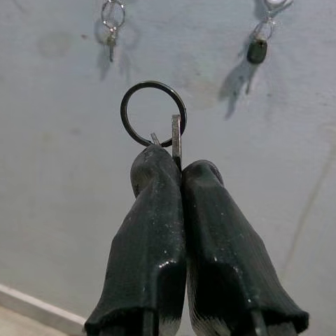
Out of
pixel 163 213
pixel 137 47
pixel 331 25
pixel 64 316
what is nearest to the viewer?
pixel 163 213

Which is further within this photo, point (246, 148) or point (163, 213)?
point (246, 148)

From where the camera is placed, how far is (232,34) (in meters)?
0.432

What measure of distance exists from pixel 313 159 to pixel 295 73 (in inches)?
5.46

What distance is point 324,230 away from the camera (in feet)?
1.621

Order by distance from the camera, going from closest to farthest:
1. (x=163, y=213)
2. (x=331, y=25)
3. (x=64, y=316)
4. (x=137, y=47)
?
1. (x=163, y=213)
2. (x=331, y=25)
3. (x=137, y=47)
4. (x=64, y=316)

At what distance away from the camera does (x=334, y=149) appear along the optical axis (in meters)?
0.446

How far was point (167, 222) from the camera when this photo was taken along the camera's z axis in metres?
0.064

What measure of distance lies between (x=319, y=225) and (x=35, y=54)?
618 millimetres

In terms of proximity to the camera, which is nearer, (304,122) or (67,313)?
(304,122)

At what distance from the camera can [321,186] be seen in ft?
1.544

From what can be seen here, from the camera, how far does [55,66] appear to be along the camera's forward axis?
54.4 centimetres

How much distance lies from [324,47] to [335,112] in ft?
0.310

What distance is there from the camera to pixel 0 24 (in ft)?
1.807

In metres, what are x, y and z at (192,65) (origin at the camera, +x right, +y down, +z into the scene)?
(0.041, -0.169, 0.466)

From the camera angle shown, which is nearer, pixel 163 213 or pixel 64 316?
pixel 163 213

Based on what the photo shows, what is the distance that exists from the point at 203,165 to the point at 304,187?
444 mm

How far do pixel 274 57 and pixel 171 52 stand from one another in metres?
0.163

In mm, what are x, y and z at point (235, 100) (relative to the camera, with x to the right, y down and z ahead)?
(110, -110, 464)

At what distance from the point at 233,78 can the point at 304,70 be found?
4.05 inches

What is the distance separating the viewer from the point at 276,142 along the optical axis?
46.7cm

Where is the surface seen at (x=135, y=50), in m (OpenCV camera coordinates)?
(-0.056, -0.203, 0.485)

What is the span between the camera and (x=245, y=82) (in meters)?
0.450
